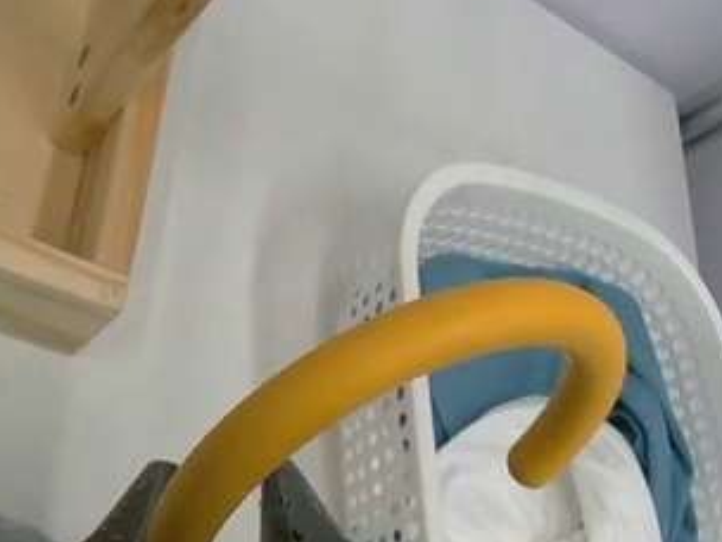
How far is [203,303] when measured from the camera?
43.6 cm

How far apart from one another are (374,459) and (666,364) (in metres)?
0.225

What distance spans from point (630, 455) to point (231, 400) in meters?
0.211

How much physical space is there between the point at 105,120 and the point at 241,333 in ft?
0.387

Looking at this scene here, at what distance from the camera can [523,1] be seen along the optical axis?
2.409 feet

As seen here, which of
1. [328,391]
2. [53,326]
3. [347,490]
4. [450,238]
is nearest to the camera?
[328,391]

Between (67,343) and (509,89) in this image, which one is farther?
(509,89)

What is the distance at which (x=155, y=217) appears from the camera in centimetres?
43.9

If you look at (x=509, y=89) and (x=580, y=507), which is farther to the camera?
(x=509, y=89)

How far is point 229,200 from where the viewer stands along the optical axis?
1.549 ft

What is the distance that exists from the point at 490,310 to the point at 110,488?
1.045 ft

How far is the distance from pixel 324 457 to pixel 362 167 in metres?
0.182

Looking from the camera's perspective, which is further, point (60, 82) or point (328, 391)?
point (60, 82)

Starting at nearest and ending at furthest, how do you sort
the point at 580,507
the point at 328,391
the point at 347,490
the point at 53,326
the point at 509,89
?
1. the point at 328,391
2. the point at 53,326
3. the point at 347,490
4. the point at 580,507
5. the point at 509,89

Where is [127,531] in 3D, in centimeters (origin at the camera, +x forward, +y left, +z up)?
(10.4, 2.7, -3.0)

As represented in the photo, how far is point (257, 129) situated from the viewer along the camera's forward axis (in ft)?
1.657

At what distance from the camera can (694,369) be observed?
54.6 centimetres

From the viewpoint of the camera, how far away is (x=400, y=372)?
81 mm

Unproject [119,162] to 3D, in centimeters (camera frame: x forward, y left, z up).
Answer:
(37.4, 9.8, 4.4)

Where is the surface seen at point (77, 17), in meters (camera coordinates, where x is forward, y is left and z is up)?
(0.450, 0.139, 0.123)

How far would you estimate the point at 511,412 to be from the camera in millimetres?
481

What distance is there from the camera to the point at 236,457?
0.082 m

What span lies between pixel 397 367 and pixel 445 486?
37.9 centimetres
